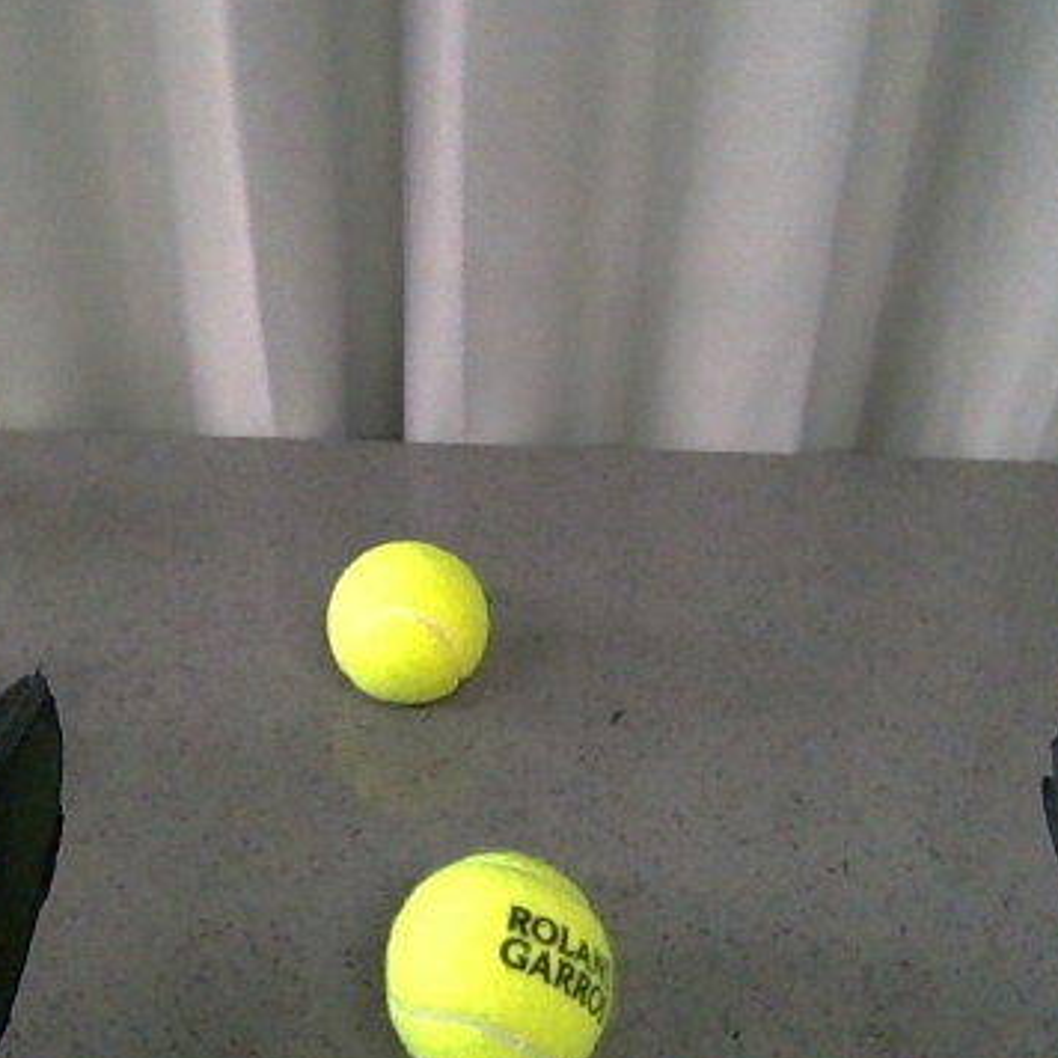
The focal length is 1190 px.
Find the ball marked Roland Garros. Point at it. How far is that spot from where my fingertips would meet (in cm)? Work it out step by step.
Where the fingertips would meet: at (530, 717), depth ~ 10.0 cm
Ball marked Roland Garros: at (503, 976), depth ~ 33.2 cm
Forward = object depth - fingertip depth = 33.2 - 10.0 = 23.2 cm
Right of the fingertips ~ 1.1 cm
Down from the fingertips ~ 12.5 cm
Total distance = sqrt(forward**2 + right**2 + down**2) = sqrt(23.2**2 + 1.1**2 + 12.5**2) = 26.4 cm
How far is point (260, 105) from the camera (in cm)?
60.0
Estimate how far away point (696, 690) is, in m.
0.521
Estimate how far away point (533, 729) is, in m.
0.496
